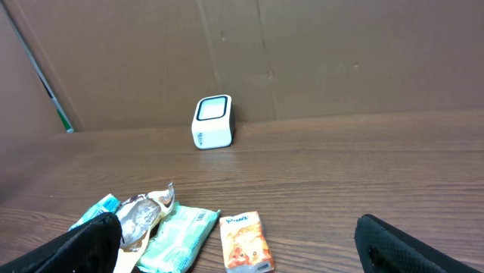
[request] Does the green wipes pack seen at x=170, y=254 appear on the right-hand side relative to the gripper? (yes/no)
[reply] No.
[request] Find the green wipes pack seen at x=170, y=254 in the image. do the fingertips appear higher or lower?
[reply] Higher.
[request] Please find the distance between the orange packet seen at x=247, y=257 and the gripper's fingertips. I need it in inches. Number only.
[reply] 7.5
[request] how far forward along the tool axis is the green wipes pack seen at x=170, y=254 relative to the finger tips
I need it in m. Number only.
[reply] 0.129
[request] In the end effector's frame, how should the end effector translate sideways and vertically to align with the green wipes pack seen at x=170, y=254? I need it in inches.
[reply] 3.2 left; 6.8 down
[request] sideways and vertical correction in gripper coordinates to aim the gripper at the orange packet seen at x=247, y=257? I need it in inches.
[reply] 0.3 right; 6.1 down
